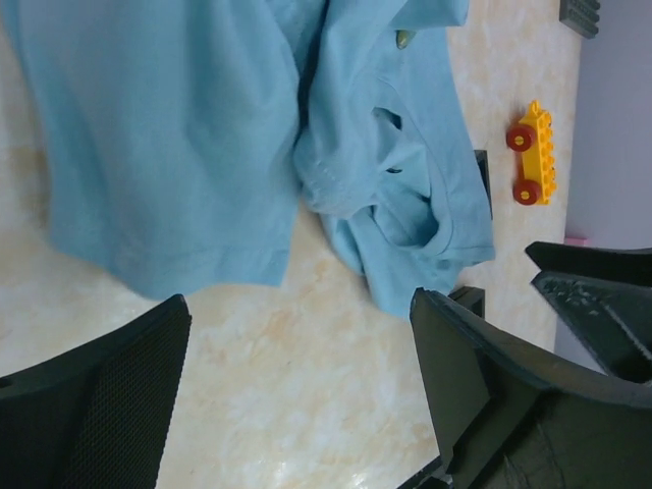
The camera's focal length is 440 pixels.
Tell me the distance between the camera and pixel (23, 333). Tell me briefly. 16.8 centimeters.
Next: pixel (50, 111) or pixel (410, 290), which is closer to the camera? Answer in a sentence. Pixel (50, 111) is closer.
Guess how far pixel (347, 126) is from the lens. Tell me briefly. About 18.9 centimeters.
